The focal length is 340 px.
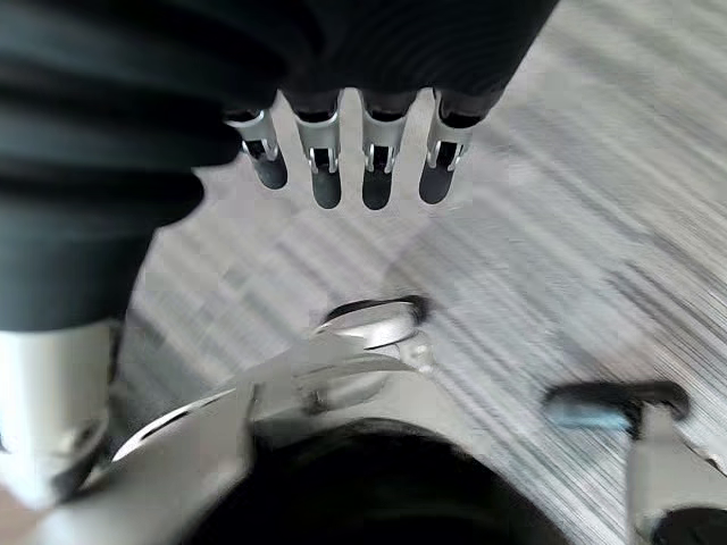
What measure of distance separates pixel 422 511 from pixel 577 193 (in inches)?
22.64

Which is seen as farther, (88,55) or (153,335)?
(153,335)

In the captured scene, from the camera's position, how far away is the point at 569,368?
52.5 centimetres

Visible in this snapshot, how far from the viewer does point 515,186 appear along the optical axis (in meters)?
0.54

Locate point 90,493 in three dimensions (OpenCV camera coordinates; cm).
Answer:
(-6.3, 5.0, 8.1)

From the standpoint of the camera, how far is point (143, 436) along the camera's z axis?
0.391 feet

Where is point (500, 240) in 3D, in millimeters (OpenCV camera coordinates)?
(232, -73, 544)

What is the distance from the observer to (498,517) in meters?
0.09

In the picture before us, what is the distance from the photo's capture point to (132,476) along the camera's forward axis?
8.5 centimetres

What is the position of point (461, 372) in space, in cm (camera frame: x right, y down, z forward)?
(17.6, 14.2, 55.9)

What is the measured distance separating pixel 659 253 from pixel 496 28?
610 millimetres

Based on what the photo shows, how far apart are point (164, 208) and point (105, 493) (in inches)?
2.87

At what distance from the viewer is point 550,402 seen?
0.53 meters

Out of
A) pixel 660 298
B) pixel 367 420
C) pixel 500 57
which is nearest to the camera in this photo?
pixel 500 57

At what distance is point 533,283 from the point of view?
0.53m

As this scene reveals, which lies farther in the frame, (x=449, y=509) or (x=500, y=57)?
(x=449, y=509)

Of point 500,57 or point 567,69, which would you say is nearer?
point 500,57

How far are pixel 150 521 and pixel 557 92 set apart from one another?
680 mm

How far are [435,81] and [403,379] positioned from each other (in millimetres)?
100

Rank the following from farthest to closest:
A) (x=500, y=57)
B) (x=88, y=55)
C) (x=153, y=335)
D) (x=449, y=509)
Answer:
(x=153, y=335) → (x=449, y=509) → (x=500, y=57) → (x=88, y=55)

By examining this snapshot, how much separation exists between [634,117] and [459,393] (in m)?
0.50

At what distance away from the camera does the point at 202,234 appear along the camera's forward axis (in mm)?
670

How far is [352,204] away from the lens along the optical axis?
596 mm
